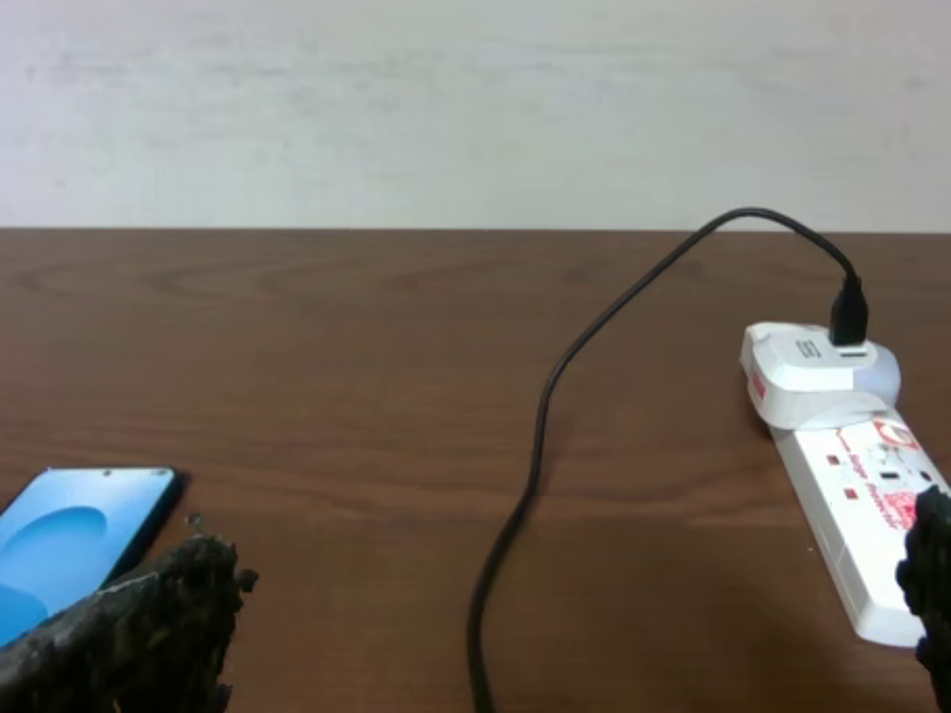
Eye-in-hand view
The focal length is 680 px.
From the camera's view, which side of the gripper, right or left, is opposite the side the black plug is on?
a. right
b. left
b.
If the robot collected items in top-down order as shown in the photo, which of the phone or the narrow white power strip socket would be collected earlier?
a. the phone
b. the narrow white power strip socket
b.
An arrow drawn on the photo from the narrow white power strip socket to the phone points which way horizontally, right or left?
a. left
b. right
a.
Sliding the phone straight sideways in the image until it meets the black plug, which direction would it travel: left or right?
a. left
b. right
b.
Which image half, right or left, should the arm drop a lid in so it shares a side with the narrow white power strip socket?
a. left
b. right
b.
